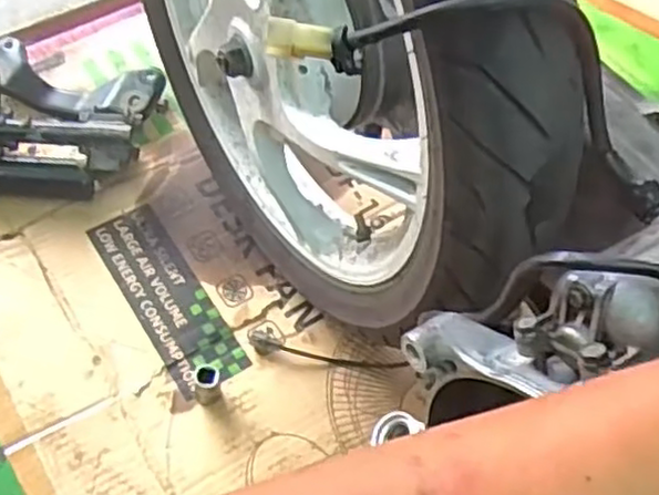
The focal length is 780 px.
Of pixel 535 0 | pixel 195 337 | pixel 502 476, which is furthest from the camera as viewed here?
pixel 195 337

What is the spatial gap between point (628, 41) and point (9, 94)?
160.4 cm

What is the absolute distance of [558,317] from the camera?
14.32 inches

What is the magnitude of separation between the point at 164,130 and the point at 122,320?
239mm

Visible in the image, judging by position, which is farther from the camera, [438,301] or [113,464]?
[113,464]

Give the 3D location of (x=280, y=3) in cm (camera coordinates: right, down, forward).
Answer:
(-3.1, -15.1, 48.7)

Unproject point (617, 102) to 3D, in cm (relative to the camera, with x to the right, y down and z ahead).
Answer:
(15.8, -8.0, 45.7)

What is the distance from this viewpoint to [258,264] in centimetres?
77.2

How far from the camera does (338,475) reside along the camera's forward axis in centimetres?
22.3

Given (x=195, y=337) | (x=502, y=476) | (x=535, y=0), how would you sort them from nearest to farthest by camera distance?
(x=502, y=476) → (x=535, y=0) → (x=195, y=337)

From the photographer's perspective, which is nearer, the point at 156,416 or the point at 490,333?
the point at 490,333

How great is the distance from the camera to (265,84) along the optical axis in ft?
1.84

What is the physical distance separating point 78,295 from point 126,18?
0.40 metres

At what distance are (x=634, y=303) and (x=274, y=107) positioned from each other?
30.6 centimetres

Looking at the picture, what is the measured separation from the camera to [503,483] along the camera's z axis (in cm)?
22.0

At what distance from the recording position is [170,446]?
664mm

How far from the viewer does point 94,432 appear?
656 mm

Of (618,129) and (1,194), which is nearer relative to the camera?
(618,129)

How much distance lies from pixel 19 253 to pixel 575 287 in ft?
1.84

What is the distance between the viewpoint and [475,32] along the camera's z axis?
0.36 m

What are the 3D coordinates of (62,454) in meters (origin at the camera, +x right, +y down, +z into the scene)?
(-0.225, 0.175, 0.637)

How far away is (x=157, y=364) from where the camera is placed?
701 mm

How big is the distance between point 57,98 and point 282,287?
13.08 inches
